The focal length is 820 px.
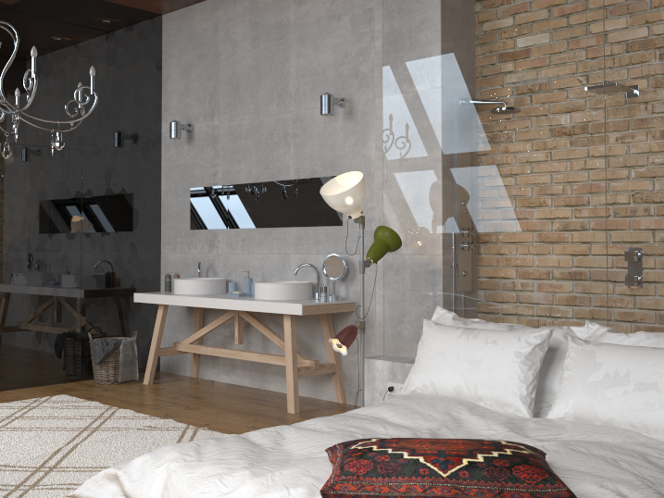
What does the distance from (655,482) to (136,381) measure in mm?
5116

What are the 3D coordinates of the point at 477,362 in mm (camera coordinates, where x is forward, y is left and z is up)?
(3906, -681, -531)

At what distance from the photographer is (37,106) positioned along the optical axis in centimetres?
674

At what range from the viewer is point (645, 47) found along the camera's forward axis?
3971 mm

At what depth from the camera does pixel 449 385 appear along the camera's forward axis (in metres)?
3.96

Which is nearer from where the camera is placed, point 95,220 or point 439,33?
point 439,33

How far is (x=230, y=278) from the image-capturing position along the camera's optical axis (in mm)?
6993

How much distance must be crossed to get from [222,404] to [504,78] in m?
3.11

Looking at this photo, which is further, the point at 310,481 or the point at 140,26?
the point at 140,26

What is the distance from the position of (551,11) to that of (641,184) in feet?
3.40

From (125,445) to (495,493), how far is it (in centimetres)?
288

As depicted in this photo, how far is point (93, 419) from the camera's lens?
17.8 feet

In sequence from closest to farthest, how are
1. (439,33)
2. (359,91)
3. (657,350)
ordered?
(657,350) < (439,33) < (359,91)

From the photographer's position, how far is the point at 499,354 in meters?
3.86

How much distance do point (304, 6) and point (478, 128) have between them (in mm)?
2414

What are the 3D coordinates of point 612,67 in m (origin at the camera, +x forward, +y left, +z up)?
(4.08, -1.38, 0.90)

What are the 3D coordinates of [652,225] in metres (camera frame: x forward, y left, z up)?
(3.96, -1.52, 0.11)

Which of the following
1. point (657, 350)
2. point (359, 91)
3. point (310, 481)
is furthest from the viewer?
point (359, 91)

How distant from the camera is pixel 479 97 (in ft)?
15.1

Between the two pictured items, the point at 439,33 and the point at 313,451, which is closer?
the point at 313,451

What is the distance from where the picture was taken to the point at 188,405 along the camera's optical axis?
19.6 feet

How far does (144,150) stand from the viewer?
7530 millimetres

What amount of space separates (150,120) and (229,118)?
992mm
